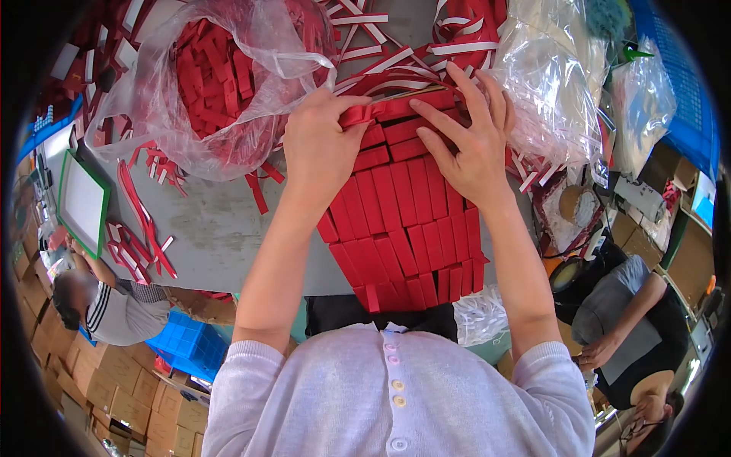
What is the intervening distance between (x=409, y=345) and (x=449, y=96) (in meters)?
0.29

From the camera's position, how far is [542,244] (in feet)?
1.48

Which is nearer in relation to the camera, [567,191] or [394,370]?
[394,370]

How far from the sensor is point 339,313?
44.1 centimetres

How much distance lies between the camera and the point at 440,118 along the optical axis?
0.687 feet

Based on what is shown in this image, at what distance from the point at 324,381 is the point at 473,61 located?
1.254ft

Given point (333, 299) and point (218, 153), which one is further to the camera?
point (333, 299)

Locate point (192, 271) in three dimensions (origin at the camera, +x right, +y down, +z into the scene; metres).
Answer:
(-0.481, 0.100, 0.478)

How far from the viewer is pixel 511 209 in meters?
0.24

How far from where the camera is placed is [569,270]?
0.43 metres

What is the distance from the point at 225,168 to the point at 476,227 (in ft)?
1.17

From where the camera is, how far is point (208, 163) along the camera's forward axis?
233 mm

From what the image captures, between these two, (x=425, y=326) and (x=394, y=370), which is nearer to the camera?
(x=394, y=370)

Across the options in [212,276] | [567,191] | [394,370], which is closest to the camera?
[394,370]

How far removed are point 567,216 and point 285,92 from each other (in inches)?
21.85

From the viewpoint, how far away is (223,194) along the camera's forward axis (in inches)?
14.51

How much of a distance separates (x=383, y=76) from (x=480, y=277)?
35.2 centimetres

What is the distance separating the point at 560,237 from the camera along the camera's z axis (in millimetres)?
418

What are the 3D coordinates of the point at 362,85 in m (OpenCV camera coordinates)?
(-0.015, -0.174, 0.238)

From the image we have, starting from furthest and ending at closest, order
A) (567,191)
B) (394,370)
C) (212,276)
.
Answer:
(212,276)
(567,191)
(394,370)

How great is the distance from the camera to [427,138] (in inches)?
8.88

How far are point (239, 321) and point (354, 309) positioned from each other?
0.23 metres

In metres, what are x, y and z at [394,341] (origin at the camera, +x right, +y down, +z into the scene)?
(0.023, 0.131, 0.266)
